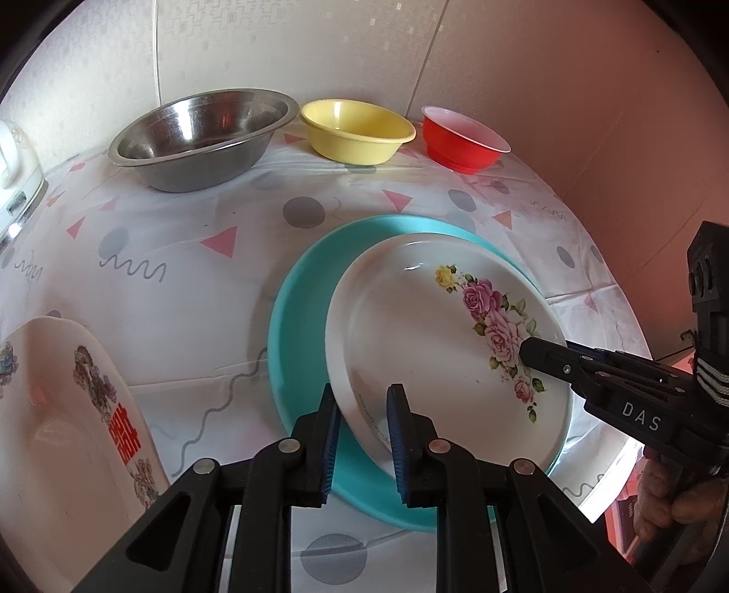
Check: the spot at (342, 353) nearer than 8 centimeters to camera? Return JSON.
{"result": false}
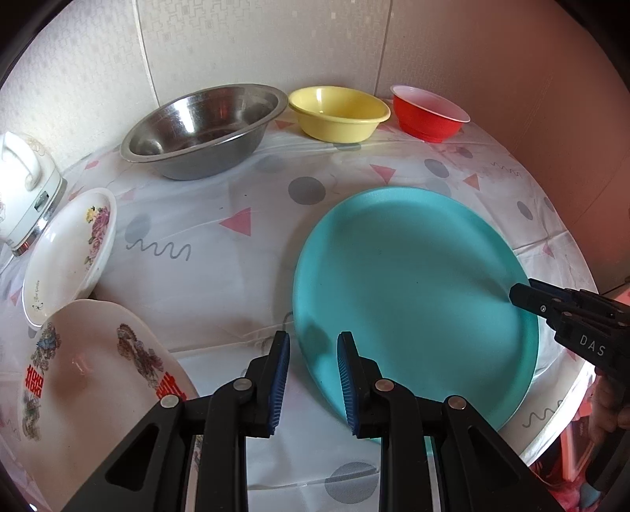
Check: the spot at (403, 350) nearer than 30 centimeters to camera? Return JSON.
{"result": true}
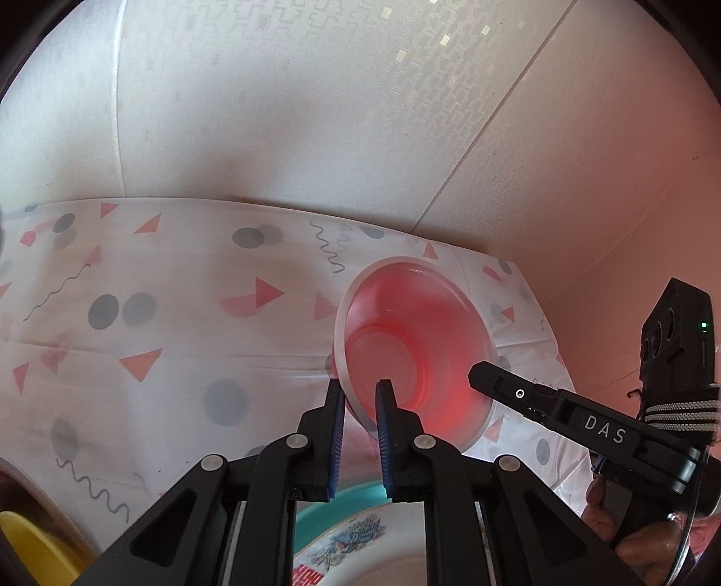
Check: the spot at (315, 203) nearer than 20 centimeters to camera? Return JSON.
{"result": false}
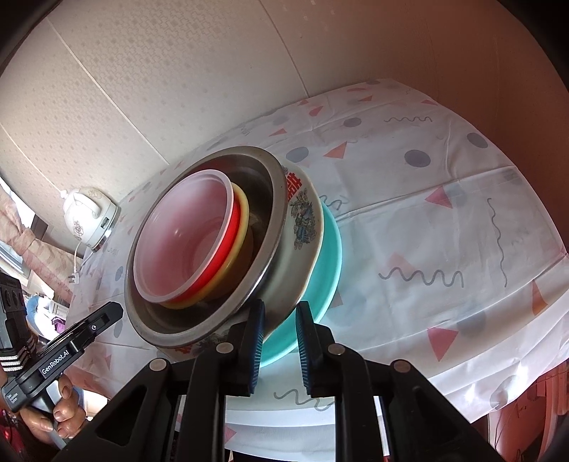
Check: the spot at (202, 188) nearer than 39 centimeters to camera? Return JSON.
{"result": true}
